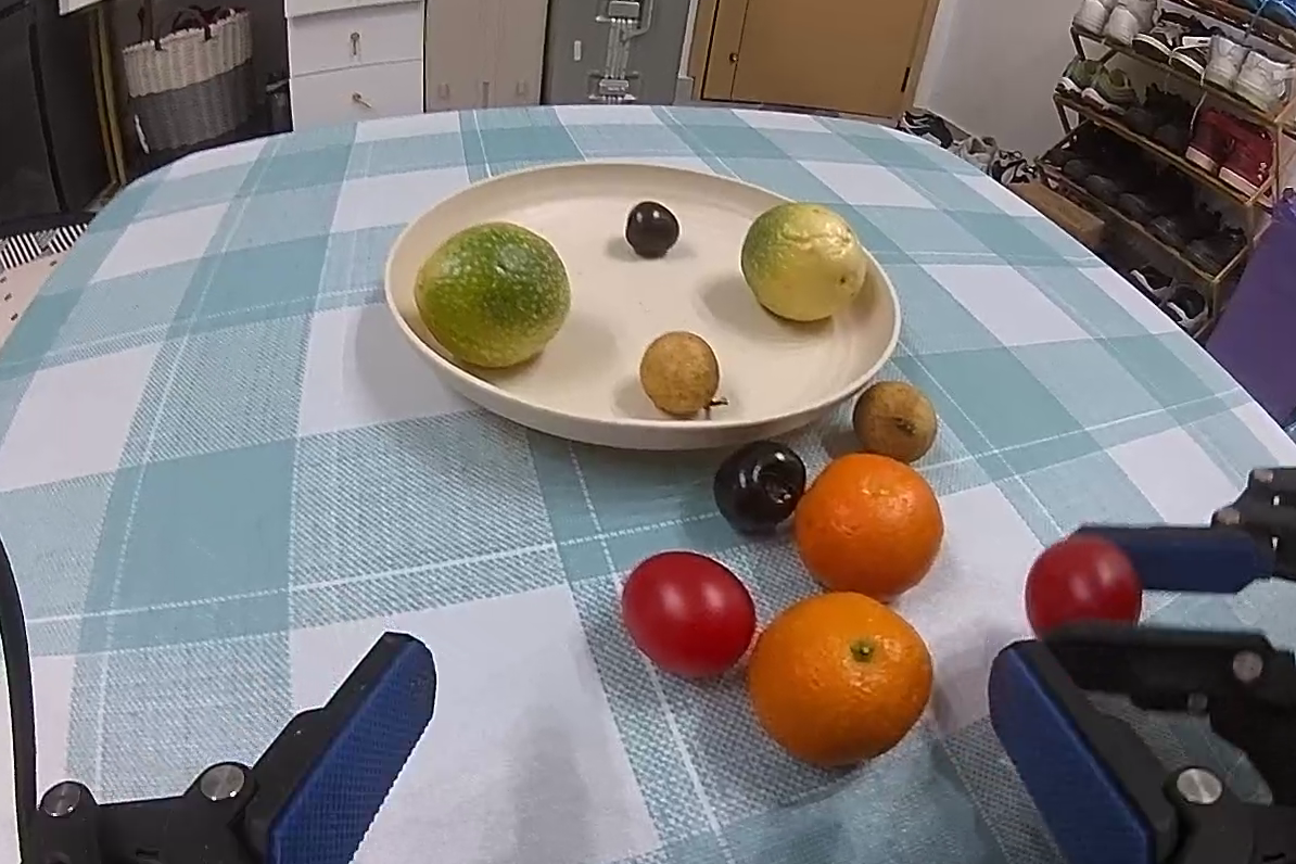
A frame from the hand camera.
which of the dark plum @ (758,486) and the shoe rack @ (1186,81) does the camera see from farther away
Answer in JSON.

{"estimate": "shoe rack"}

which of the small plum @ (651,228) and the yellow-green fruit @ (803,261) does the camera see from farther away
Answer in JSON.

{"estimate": "small plum"}

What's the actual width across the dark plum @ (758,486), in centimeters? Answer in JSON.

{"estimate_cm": 2.8}

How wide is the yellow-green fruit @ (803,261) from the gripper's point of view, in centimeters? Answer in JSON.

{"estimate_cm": 5.4}

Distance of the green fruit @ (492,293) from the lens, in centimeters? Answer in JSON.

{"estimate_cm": 22.7}

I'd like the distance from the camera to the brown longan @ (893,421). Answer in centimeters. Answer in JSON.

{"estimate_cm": 24.8}

